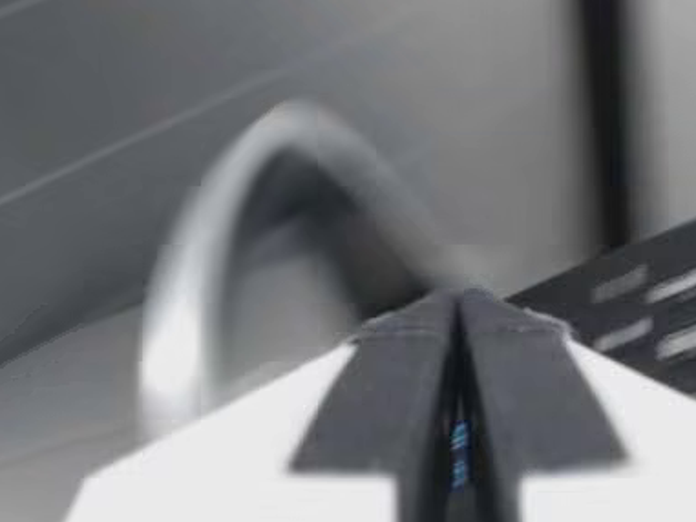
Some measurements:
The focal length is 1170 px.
### How far do you reckon the spot at <8, 477> is from the spot at <596, 238>?
Options: 39.0 centimeters | 66.2 centimeters | 23.0 centimeters
23.0 centimeters

### Say which is nearer to the lens: the spot at <125, 294> or the spot at <8, 477>.
Options: the spot at <8, 477> | the spot at <125, 294>
the spot at <8, 477>

### In terms of distance from the camera, does the spot at <377, 68> exceed the spot at <0, 395>?
Options: No | Yes
Yes

### How distant is the spot at <125, 294> from the spot at <207, 2>?
Options: 29.2 centimeters | 9.4 centimeters | 51.4 centimeters | 16.6 centimeters
9.4 centimeters

